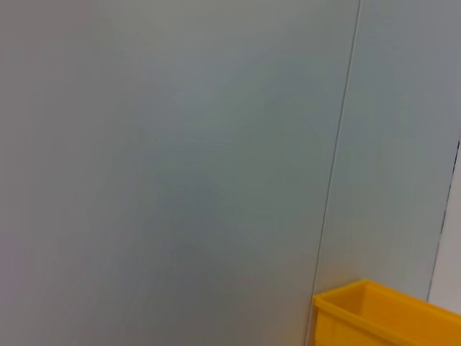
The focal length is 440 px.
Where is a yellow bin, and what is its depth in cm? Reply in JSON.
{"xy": [407, 318], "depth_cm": 62.3}
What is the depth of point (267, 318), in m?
0.530
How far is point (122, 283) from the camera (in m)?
0.381
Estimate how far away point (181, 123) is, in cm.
39.1
